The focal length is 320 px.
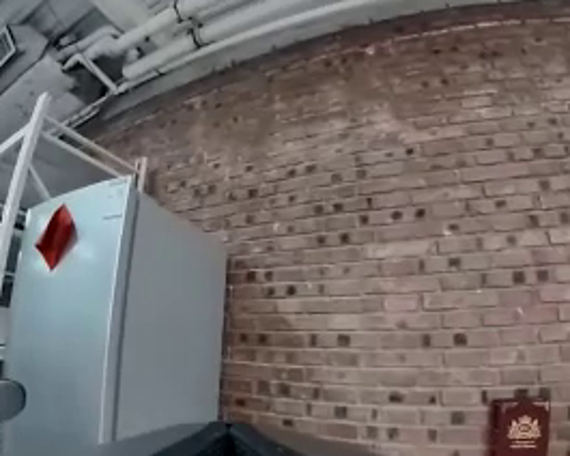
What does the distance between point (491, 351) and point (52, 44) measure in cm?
261.7

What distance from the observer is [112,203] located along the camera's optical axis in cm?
72.6

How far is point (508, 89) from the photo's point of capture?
42.92 inches

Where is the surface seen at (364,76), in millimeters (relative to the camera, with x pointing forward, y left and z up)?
(1320, -340, 631)

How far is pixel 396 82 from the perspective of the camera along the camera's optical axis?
4.130ft

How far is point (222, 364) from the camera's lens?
1.132 m

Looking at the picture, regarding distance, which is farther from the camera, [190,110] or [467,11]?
[190,110]

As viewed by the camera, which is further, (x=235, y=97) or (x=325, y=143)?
(x=235, y=97)

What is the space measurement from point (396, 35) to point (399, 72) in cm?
21.8

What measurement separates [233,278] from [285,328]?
11.31 inches

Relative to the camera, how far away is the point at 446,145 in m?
1.114

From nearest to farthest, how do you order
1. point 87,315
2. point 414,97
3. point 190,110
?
point 87,315
point 414,97
point 190,110

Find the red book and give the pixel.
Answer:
(521, 435)

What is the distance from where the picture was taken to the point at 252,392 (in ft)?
3.480

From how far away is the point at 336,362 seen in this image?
1008mm

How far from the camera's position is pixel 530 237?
927 mm

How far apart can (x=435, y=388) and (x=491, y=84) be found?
1083 millimetres

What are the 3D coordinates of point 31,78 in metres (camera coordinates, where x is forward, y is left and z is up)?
(1.531, 1.480, 0.955)
